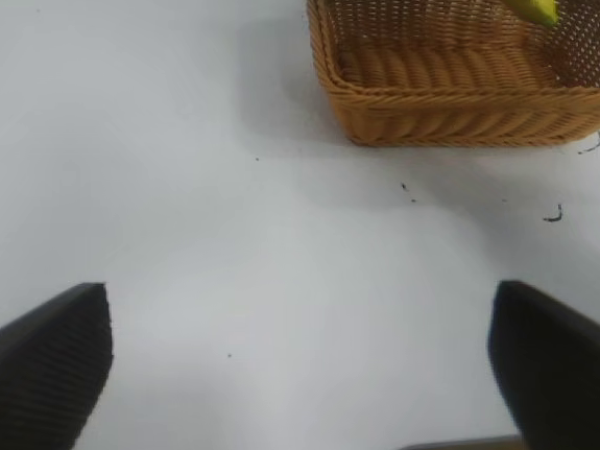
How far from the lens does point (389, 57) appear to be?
0.477 metres

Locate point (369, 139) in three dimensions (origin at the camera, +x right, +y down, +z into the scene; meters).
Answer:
(0.054, -0.066, 0.416)

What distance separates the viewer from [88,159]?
0.408 m

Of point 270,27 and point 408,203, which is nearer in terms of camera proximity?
point 408,203

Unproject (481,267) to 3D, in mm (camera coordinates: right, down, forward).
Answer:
(125, 29, 371)

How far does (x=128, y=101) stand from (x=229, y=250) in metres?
0.168

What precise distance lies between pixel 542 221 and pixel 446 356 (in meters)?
0.137

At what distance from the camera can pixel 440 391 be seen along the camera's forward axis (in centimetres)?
32.0

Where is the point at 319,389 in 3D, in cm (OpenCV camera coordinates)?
(1.2, 9.6, 31.7)

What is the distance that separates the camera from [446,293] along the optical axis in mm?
357

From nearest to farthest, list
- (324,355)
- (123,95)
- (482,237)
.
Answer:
1. (324,355)
2. (482,237)
3. (123,95)

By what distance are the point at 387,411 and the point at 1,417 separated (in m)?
0.257

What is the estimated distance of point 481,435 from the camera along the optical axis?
306 millimetres

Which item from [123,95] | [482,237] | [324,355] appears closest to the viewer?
[324,355]

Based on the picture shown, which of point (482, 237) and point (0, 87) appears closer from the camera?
point (482, 237)

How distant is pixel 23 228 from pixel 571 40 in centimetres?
46.2

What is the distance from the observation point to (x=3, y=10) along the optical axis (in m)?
0.500

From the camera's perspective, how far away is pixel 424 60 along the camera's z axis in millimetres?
479

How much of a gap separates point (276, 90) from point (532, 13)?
207 millimetres

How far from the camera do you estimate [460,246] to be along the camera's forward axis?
38.0 cm

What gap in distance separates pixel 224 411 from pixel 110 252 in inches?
5.24

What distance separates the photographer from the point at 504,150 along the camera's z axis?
1.429ft

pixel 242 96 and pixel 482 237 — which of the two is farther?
pixel 242 96
